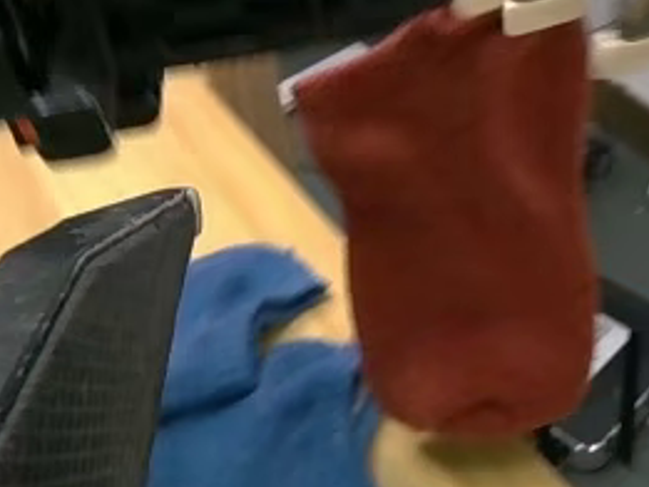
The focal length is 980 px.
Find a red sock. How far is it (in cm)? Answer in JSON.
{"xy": [448, 132], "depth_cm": 27.8}
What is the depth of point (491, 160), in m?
0.28
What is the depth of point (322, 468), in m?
0.34
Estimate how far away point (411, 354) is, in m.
0.33
